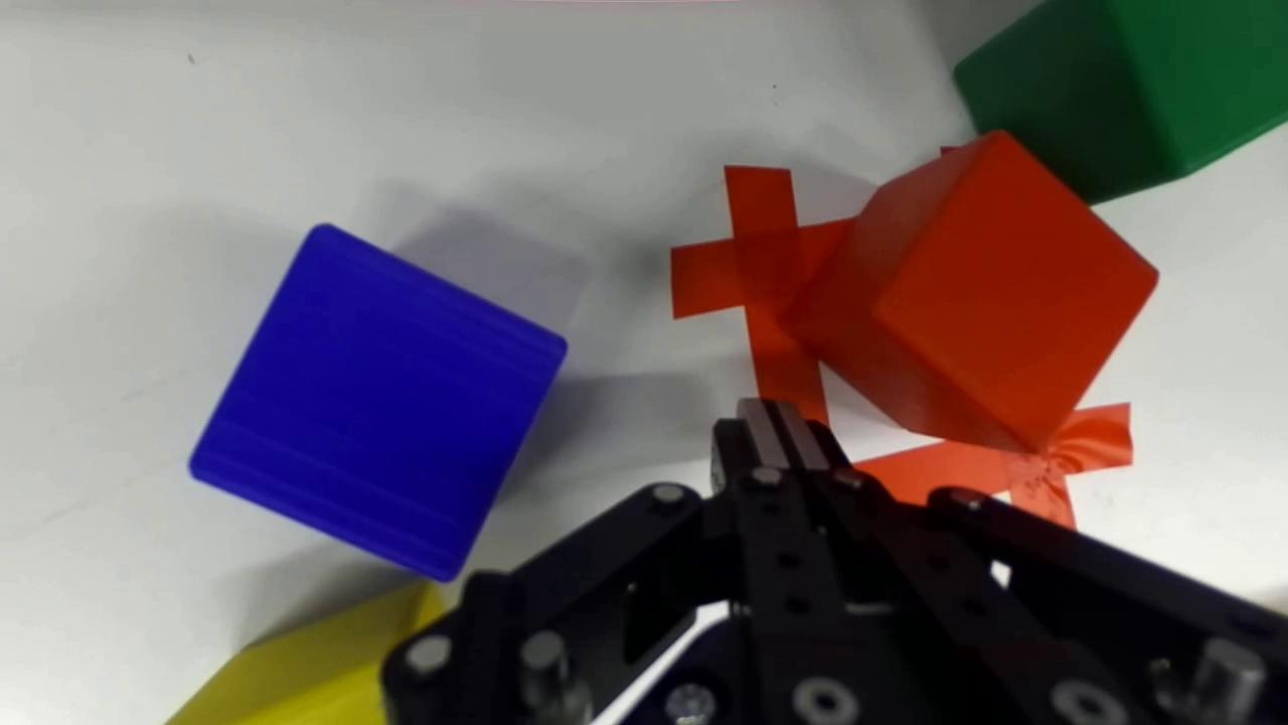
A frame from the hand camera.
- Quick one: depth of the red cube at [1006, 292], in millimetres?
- about 137 mm
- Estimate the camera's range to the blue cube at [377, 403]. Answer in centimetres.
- about 12.1 cm
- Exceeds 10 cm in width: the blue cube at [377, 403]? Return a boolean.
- false
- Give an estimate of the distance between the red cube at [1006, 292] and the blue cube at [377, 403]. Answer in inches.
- about 4.8 in
